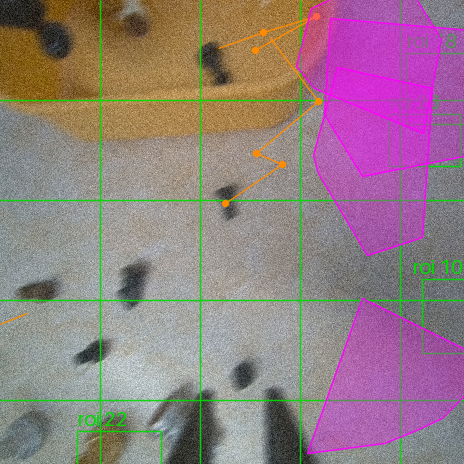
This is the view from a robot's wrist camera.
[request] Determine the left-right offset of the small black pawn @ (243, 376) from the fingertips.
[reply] 0.1 centimetres to the right.
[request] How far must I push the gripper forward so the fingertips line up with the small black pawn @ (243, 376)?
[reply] 6.9 centimetres.
